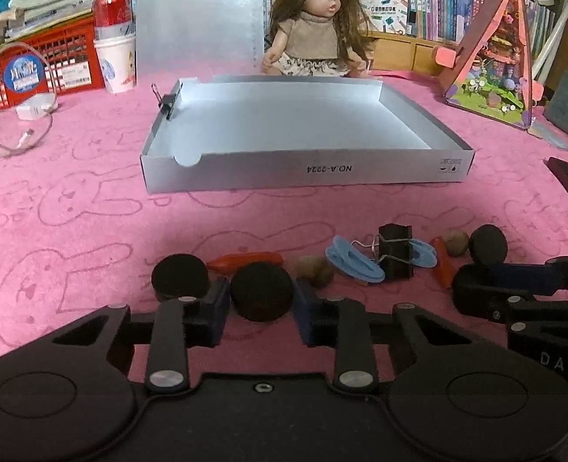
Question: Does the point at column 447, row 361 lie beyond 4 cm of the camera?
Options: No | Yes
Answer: Yes

